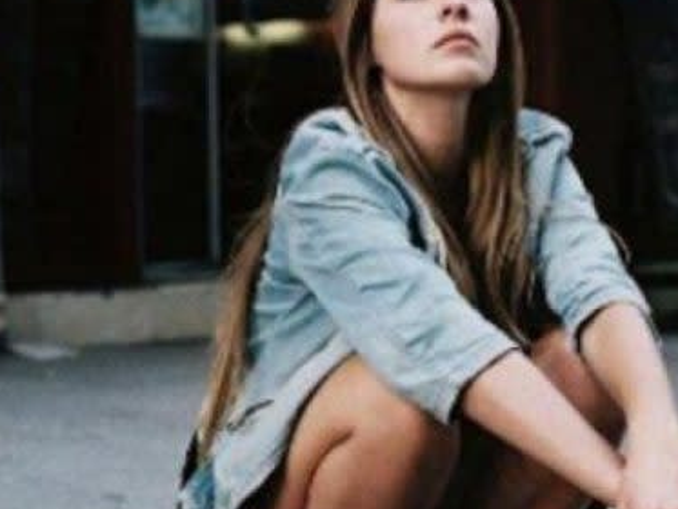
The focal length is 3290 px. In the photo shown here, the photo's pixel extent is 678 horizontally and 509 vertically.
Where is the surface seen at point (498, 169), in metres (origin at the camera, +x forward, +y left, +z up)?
(5.15, -0.25, 0.13)

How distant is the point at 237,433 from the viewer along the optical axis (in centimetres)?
502

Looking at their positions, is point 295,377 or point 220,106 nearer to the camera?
point 295,377

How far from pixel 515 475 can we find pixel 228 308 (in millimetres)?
569

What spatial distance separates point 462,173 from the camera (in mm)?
5247

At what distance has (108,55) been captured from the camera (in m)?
13.3

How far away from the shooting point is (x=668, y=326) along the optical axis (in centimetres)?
1438

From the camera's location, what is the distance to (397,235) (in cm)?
481

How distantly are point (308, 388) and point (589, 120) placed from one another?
10.3 meters

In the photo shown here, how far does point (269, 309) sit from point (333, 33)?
1.57 ft

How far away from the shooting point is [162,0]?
13.7 meters

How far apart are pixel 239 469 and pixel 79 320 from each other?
823 cm

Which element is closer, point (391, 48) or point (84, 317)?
point (391, 48)

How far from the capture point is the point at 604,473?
4413 millimetres

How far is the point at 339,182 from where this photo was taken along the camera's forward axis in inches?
192

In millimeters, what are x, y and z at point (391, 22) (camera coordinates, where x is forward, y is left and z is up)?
(5064, -81, 356)

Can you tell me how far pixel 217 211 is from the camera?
14047 millimetres

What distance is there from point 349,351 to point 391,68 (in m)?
0.50

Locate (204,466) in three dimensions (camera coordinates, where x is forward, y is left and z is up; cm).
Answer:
(523, 21, -34)

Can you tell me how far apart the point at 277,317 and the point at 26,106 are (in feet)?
26.8
